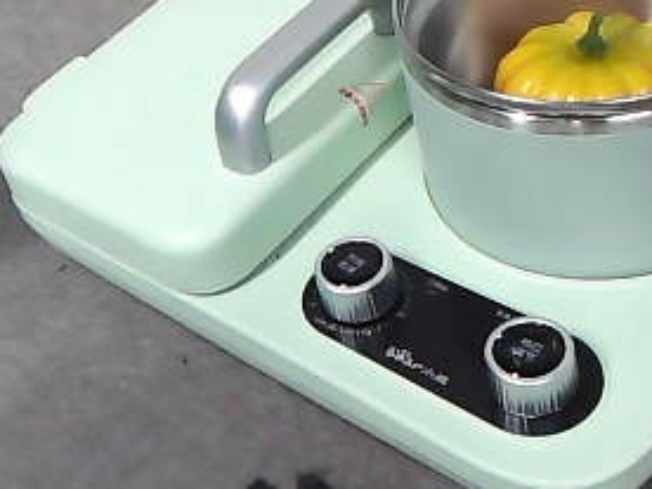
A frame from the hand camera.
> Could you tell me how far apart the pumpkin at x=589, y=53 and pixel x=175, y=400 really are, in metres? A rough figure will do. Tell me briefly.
The pumpkin at x=589, y=53 and pixel x=175, y=400 are 0.25 metres apart.
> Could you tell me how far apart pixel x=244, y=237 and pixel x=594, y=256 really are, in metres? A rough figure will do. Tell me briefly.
Pixel x=244, y=237 and pixel x=594, y=256 are 0.15 metres apart.
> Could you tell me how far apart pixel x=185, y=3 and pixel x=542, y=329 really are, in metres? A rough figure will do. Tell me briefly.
Pixel x=185, y=3 and pixel x=542, y=329 are 0.29 metres apart.
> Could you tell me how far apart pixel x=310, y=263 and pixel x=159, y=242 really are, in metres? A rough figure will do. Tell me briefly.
Pixel x=310, y=263 and pixel x=159, y=242 are 0.07 metres apart.
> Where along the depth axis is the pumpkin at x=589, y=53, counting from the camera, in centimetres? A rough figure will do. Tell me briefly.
Seen from the camera, the pumpkin at x=589, y=53 lies at a depth of 45 centimetres.
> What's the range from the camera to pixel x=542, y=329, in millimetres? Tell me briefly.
The estimated depth of pixel x=542, y=329 from the camera is 405 millimetres.
